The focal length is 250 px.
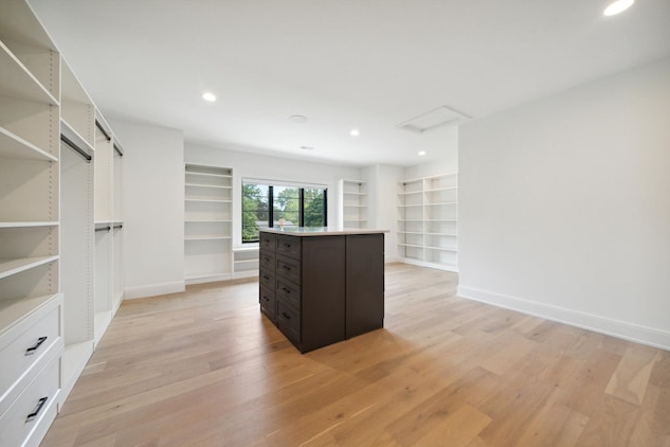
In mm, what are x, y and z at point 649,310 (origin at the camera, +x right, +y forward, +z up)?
(2854, 2246, -794)

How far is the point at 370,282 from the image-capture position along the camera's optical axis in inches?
99.3

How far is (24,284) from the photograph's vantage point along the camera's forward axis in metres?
1.46

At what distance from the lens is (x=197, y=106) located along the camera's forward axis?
10.0 ft

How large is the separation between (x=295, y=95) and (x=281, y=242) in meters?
1.67

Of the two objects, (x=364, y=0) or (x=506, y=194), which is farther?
(x=506, y=194)

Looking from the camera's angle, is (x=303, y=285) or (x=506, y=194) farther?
(x=506, y=194)

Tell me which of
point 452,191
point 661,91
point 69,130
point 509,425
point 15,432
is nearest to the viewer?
point 15,432

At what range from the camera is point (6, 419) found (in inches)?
41.3

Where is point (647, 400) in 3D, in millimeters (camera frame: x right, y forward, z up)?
(1948, 1545, -1107)

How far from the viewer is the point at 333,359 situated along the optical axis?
6.57ft

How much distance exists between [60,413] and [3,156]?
1506mm

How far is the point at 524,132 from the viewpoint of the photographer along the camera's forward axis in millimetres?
3005

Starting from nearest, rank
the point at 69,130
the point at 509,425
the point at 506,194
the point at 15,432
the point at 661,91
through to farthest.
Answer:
the point at 15,432 → the point at 509,425 → the point at 69,130 → the point at 661,91 → the point at 506,194

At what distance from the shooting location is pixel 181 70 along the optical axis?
7.62 feet

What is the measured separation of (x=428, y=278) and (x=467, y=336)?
2.50 meters

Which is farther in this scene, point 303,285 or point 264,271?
point 264,271

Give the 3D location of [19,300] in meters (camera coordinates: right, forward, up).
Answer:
(-1.79, 1.41, -0.44)

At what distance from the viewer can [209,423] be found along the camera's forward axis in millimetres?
1377

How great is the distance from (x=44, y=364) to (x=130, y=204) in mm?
2822

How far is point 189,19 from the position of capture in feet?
5.71

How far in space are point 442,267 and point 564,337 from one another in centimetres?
327

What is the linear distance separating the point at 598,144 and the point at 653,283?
1377 mm
